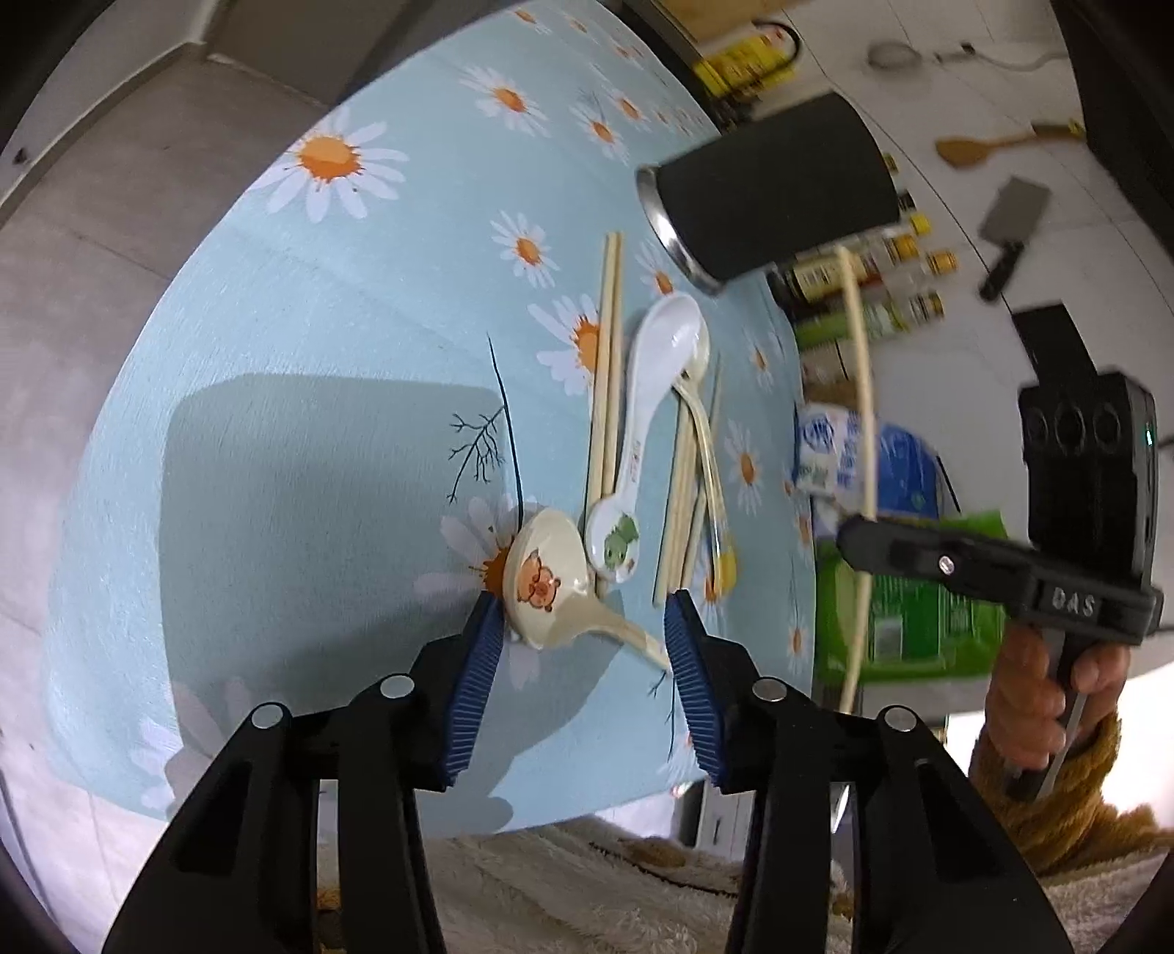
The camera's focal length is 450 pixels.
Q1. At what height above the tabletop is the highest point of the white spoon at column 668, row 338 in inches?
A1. 1.0

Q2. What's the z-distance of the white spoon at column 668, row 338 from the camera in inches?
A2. 8.3

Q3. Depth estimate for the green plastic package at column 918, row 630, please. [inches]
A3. 12.7

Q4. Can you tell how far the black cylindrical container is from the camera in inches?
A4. 8.0

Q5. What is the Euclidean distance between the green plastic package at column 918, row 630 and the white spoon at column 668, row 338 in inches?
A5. 13.8

